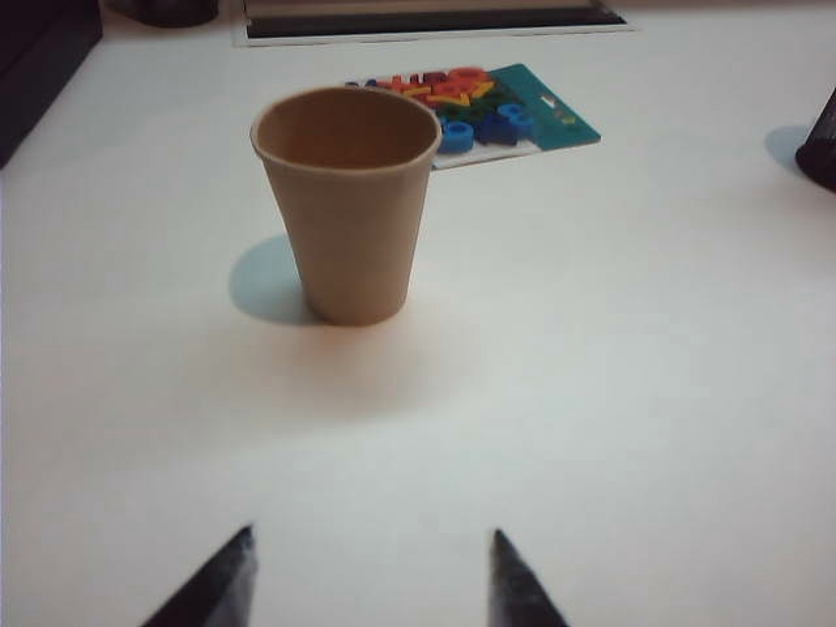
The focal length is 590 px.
- What's the fingertip-to-target distance if the target is the paper cup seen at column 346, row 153? Tell me briefly.
- The paper cup sits 0.223 m from the gripper's fingertips.
